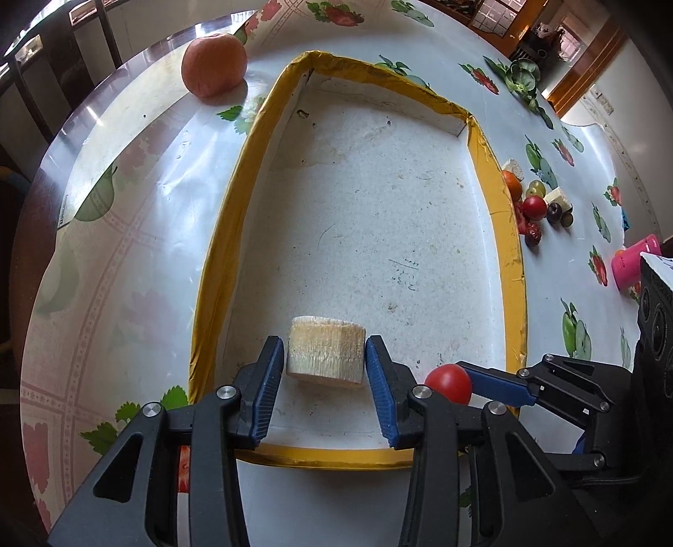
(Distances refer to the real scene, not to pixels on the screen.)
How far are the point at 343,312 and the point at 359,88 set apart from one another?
21.5cm

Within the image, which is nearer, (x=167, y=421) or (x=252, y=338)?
(x=167, y=421)

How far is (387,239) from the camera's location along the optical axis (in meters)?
0.17

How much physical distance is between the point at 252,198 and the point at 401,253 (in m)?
0.10

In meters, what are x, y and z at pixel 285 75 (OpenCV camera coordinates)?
(-0.028, -0.147, 0.146)

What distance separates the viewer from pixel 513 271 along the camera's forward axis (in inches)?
5.96

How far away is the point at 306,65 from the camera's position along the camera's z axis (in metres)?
0.18

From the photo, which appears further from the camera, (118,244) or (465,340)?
(465,340)

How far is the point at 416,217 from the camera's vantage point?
183 millimetres

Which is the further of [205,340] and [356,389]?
[356,389]

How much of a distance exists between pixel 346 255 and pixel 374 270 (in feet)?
0.07

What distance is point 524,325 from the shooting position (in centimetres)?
13.3

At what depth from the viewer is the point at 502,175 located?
169mm

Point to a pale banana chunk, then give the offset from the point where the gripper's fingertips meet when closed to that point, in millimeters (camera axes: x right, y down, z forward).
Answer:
(325, 354), offset (1, -1, -23)

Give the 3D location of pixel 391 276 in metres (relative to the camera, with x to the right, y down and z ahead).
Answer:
(0.044, 0.000, 0.163)

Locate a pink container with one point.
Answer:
[633,261]

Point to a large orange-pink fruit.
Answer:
[215, 63]

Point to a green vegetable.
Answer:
[522,76]

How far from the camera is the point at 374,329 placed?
5.88 inches

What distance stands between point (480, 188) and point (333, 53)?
0.24m

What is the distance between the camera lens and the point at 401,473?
0.12 meters
